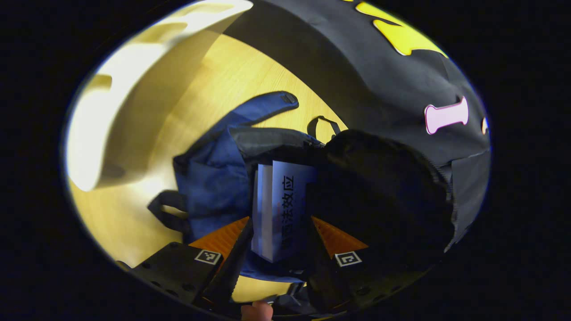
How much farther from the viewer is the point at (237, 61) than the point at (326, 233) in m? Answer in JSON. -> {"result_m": 0.13}
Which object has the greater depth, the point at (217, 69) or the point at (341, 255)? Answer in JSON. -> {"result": "point at (217, 69)"}
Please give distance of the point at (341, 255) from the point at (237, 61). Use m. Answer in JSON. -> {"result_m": 0.40}
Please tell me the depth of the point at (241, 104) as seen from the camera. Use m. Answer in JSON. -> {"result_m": 0.24}
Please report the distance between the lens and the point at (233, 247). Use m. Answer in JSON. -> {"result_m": 0.08}
